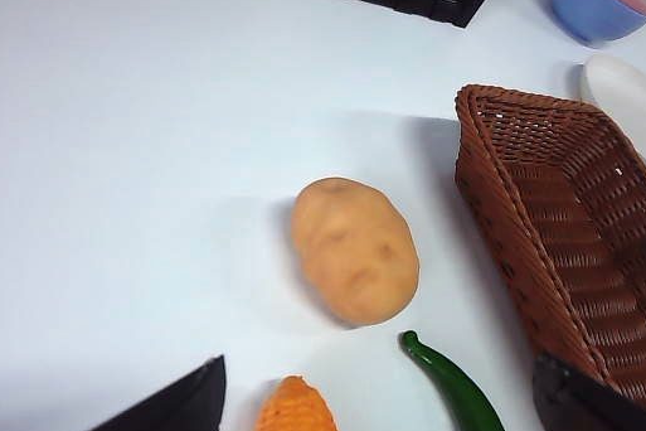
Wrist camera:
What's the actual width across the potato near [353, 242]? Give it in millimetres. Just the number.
63
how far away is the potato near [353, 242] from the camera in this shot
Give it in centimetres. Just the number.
30.1
